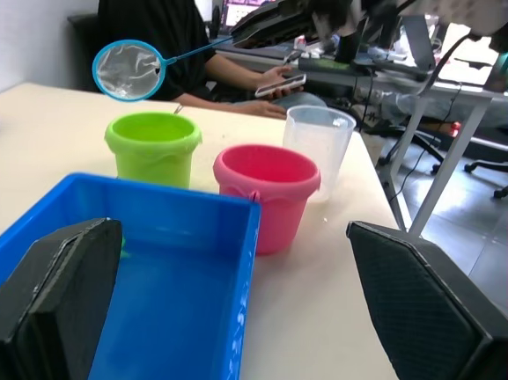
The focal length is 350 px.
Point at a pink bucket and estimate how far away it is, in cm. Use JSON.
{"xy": [290, 185], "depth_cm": 31.4}
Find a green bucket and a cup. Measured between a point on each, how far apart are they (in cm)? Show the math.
Green bucket: pixel (152, 145), depth: about 36.1 cm
Cup: pixel (319, 131), depth: about 40.7 cm
Difference in the image plane: about 18.8 cm
Depth difference = 40.7 - 36.1 = 4.6 cm
Straight-line distance = sqrt(difference in the image plane^2 + depth difference^2) = sqrt(18.8^2 + 4.6^2) = 19.4 cm
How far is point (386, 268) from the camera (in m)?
0.079
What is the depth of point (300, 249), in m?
0.387
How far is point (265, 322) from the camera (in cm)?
29.3
